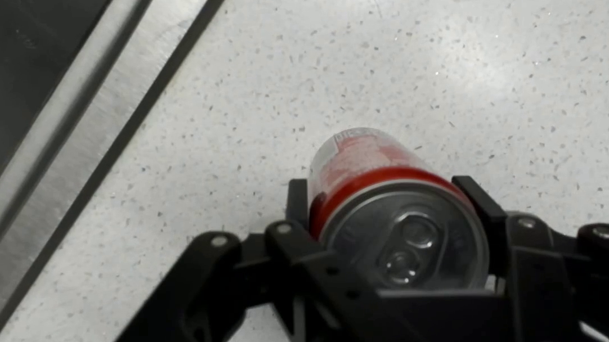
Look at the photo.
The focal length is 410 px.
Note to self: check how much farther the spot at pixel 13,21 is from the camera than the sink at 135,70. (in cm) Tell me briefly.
By about 13.7 centimetres.
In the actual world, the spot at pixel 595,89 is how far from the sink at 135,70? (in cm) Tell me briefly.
25.8 centimetres
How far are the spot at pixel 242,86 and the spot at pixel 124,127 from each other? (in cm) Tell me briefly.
It comes to 6.7 centimetres.
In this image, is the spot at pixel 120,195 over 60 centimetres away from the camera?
Nope.
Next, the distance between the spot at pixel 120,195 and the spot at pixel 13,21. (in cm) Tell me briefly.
Around 23.3 centimetres, point to point.
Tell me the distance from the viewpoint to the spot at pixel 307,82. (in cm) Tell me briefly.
It's 23.0 centimetres away.
